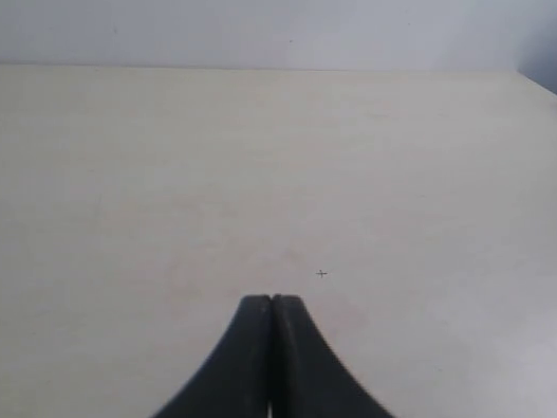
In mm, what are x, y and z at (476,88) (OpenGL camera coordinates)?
(346, 211, -917)

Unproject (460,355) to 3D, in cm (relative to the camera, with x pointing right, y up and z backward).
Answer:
(13.7, -11.0, -40.1)

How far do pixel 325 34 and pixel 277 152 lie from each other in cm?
29.6

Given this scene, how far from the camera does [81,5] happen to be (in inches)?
23.65

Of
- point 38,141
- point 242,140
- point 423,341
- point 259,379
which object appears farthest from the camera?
point 242,140

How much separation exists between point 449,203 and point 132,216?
34.2 centimetres

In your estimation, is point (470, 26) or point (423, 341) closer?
point (423, 341)

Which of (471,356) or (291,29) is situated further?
(291,29)

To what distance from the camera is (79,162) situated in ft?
1.580

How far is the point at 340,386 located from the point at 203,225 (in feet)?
1.235

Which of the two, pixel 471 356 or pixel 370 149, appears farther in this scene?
pixel 370 149

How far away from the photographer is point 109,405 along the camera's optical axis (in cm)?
30.4

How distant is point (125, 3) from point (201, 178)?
268 mm

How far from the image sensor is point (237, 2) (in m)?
0.687

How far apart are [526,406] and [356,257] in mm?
167

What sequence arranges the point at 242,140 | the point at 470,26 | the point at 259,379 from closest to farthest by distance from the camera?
1. the point at 259,379
2. the point at 242,140
3. the point at 470,26

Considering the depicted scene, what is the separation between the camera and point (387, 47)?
85.6 centimetres

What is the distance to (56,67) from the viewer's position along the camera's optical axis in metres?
0.624

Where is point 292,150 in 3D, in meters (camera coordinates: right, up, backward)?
(0.016, 0.067, -0.592)

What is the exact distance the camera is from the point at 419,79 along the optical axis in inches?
34.84

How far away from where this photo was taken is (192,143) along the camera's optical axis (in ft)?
1.821

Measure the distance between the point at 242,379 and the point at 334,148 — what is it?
0.553m

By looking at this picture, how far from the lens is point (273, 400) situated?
102 mm
